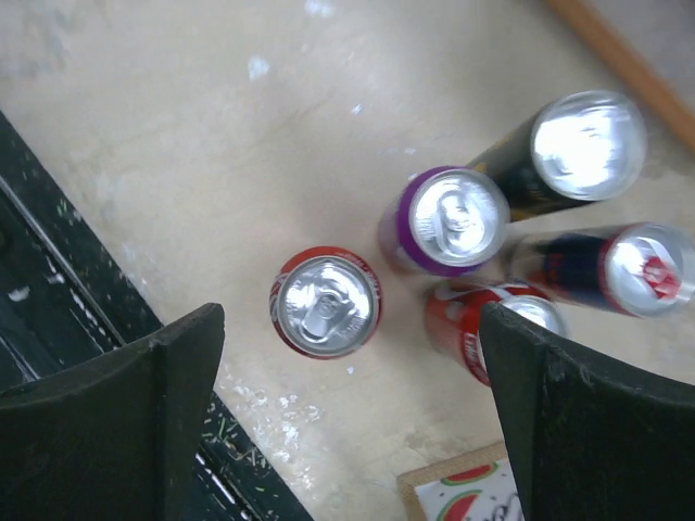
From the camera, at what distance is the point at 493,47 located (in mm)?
352

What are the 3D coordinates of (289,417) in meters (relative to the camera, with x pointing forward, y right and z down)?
(0.344, -0.053, 0.122)

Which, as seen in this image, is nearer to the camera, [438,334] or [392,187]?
[438,334]

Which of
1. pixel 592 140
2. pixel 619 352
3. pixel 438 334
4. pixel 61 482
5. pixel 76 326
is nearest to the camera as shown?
pixel 61 482

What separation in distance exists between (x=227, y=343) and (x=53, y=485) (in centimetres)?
27.9

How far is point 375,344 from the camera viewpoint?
1.143 feet

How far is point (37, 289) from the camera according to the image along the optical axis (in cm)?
32.4

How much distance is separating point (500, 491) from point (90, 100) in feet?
1.381

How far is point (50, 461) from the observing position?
6.4 centimetres

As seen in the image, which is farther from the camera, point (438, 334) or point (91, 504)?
point (438, 334)

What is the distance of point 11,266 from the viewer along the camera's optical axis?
0.322 meters

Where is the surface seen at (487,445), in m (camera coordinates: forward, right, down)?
(0.357, 0.112, 0.151)

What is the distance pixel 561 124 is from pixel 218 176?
24.6cm

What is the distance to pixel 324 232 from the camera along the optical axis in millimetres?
344

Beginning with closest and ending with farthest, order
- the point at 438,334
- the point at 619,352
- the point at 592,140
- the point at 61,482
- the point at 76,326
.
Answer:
the point at 61,482 → the point at 592,140 → the point at 438,334 → the point at 76,326 → the point at 619,352

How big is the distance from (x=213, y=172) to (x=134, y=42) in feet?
0.386

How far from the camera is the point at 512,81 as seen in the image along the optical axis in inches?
13.92

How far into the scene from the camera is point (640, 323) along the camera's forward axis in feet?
1.201

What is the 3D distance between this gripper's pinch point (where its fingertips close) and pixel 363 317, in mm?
83

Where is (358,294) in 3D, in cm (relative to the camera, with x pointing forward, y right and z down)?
(23.2, 0.2, 1.5)

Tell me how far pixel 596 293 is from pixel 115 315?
0.339 metres

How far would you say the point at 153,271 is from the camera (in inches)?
13.14

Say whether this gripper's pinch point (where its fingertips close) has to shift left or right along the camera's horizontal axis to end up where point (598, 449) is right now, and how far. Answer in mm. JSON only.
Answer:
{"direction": "right", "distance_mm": 46}

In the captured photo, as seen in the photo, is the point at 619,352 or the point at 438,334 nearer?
the point at 438,334

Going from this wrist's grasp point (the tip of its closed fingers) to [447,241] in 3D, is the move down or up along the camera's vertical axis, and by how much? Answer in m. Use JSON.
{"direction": "up", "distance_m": 0.029}

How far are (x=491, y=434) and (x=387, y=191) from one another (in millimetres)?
221

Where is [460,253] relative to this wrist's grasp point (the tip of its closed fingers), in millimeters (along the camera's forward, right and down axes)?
(87, 60, -23)
